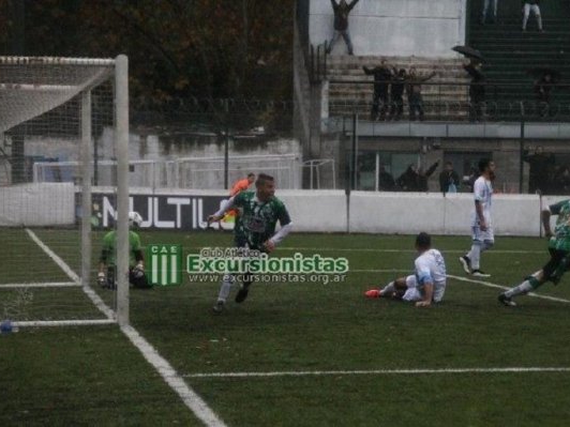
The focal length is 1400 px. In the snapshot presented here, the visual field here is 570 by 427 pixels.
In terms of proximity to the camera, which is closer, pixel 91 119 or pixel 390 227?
pixel 91 119

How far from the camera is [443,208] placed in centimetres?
3316

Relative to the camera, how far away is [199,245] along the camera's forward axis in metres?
28.0

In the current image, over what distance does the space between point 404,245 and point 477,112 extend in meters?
10.6

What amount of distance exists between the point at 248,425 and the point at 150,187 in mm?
24466

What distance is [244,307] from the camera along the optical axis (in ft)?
55.5

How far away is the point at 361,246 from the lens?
1123 inches

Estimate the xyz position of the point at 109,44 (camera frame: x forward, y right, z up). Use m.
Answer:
(53.73, -6.70, 6.47)

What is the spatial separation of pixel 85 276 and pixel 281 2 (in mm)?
40157

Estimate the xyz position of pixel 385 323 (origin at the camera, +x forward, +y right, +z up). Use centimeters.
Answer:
(1525, 109, -120)

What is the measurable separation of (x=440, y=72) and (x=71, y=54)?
1702cm

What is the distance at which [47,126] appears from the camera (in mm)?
18100

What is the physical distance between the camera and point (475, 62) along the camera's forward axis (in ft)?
140

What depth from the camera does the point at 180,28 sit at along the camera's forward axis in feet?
178

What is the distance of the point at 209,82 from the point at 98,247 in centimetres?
3462

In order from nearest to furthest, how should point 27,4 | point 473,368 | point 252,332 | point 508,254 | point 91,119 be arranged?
1. point 473,368
2. point 252,332
3. point 91,119
4. point 508,254
5. point 27,4

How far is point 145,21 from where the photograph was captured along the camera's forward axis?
176ft

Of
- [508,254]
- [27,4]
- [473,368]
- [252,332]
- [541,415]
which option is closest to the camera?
[541,415]

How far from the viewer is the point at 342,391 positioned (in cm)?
1079

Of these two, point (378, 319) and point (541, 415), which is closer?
point (541, 415)

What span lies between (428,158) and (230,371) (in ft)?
86.5

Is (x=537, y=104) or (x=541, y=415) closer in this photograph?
(x=541, y=415)

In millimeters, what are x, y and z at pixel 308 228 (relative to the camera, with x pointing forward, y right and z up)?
(32903, 540, -352)
